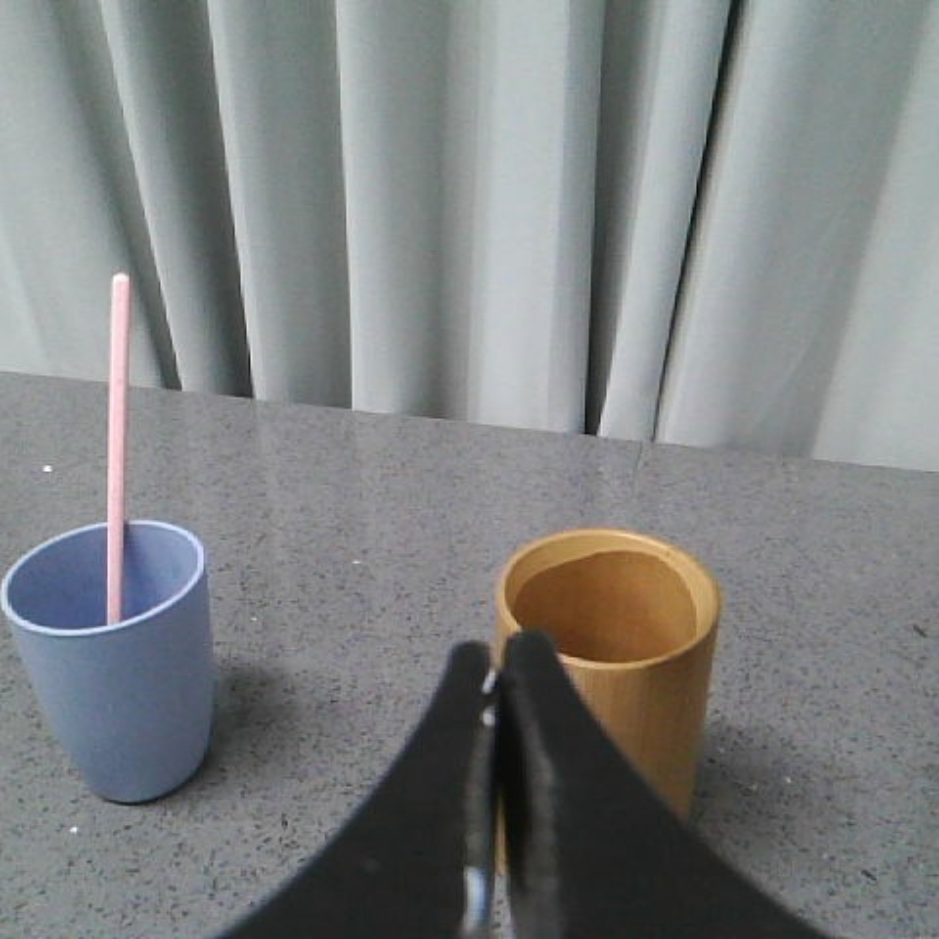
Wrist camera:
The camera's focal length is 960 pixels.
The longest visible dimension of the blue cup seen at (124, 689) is 11.8 cm.
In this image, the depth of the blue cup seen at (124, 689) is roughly 37.7 cm.
